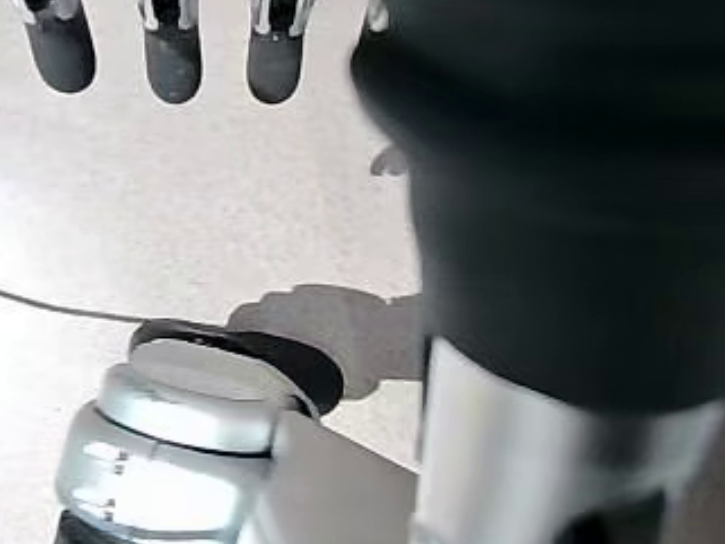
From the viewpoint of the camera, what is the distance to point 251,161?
0.653m

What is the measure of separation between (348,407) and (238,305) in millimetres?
144

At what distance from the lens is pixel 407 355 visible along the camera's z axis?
2.244 ft

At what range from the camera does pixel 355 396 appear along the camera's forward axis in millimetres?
671

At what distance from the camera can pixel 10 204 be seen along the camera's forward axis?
58.7 cm

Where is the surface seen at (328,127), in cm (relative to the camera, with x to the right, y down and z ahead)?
(-3.5, -14.1, 67.6)

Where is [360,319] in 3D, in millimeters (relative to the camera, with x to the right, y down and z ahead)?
(-4, 45, 675)

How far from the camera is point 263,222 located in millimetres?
654

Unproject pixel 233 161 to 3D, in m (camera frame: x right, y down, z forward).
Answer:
(-0.123, -0.107, 0.648)

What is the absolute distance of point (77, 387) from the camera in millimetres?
597

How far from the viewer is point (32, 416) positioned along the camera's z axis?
0.584 m

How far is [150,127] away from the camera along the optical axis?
627mm

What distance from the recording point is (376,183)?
0.685m
